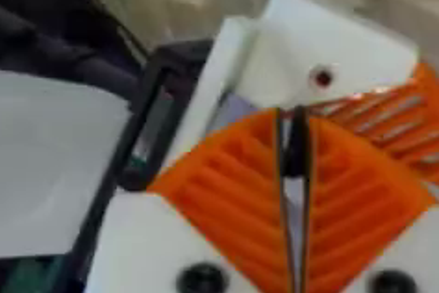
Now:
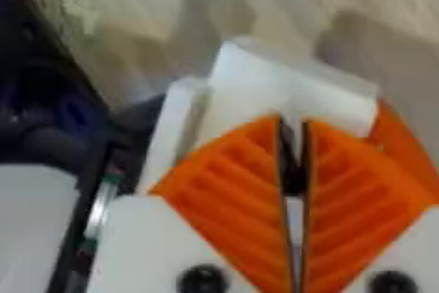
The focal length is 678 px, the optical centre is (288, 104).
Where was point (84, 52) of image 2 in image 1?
[121, 10]
